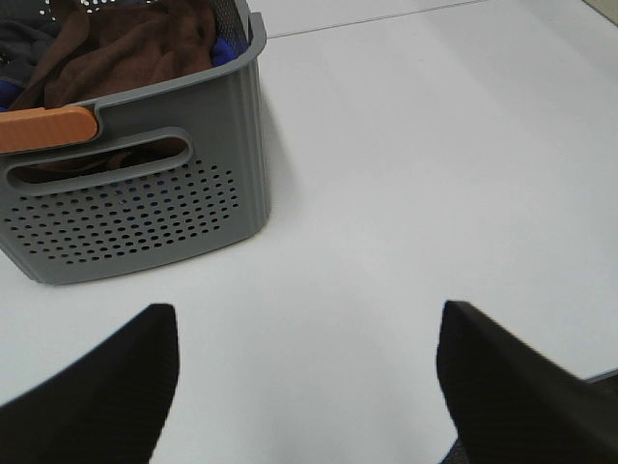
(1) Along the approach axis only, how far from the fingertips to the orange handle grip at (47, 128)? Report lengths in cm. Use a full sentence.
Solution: The forward offset of the orange handle grip at (47, 128) from the gripper's fingertips along the gripper's pointing direction is 19.3 centimetres.
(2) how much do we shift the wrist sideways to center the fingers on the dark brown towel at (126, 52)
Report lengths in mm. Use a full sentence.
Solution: I need to move sideways to line up with the dark brown towel at (126, 52), and the move is 177 millimetres to the left.
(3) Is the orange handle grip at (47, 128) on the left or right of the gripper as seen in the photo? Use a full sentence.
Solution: With the gripper as reference, the orange handle grip at (47, 128) sits to the left.
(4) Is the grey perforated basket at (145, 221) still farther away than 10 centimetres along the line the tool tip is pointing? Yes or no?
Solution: Yes
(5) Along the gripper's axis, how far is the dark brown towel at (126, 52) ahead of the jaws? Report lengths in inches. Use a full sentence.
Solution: For the fingertips to be even with the dark brown towel at (126, 52), the arm must advance 16.1 inches.
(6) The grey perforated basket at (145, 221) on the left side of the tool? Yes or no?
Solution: Yes
